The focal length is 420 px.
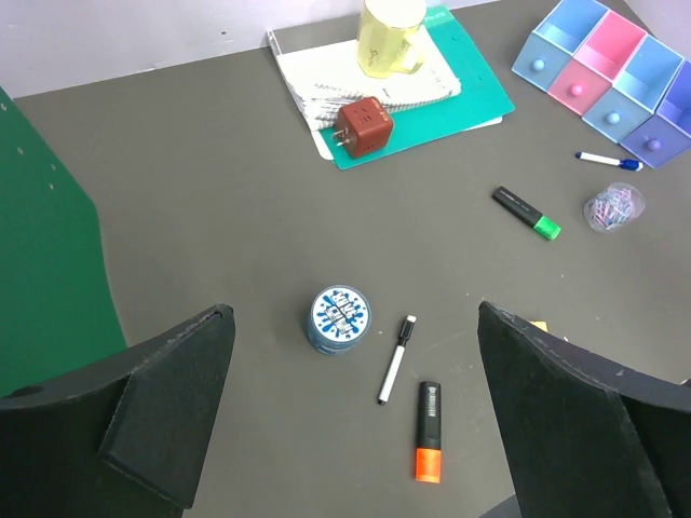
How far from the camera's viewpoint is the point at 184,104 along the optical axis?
0.589m

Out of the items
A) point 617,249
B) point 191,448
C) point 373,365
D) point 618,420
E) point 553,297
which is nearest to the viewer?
point 618,420

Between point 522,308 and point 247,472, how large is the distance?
15.32 inches

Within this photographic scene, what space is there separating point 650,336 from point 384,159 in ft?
1.452

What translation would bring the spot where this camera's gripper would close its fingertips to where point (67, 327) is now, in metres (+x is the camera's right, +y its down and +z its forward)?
(-0.231, 0.036, 0.190)

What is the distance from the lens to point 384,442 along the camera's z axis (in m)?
0.469

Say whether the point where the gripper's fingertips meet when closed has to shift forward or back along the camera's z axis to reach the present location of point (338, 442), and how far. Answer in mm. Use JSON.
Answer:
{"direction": "forward", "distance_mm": 312}

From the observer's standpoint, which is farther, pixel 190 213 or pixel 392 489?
pixel 190 213

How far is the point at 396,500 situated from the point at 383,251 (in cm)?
28.9

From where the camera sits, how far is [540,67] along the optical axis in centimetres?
68.5

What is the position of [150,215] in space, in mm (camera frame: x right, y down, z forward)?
(-249, -55, 522)

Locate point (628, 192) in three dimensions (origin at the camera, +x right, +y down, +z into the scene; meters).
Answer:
(0.395, -0.095, 0.594)

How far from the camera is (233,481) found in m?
0.432

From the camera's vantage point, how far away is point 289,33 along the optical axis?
2.126 feet

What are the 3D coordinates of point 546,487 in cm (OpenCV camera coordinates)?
(4.4, 5.2, 9.4)

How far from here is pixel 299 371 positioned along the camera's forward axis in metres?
0.483

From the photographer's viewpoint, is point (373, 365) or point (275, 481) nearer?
point (275, 481)

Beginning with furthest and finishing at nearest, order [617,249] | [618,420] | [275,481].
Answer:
[617,249] → [275,481] → [618,420]

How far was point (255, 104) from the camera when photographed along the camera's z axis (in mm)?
609

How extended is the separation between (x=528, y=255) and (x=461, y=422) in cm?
25.1

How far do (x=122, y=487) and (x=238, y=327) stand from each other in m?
0.420

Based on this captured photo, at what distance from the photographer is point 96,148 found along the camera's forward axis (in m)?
0.543

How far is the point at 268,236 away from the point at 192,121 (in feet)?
0.667

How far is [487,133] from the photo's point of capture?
661 millimetres

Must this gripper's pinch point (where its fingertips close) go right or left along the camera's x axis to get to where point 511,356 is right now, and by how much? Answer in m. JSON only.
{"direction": "right", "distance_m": 0.043}

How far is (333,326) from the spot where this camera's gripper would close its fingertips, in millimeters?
293

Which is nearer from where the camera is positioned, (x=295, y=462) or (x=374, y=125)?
(x=295, y=462)
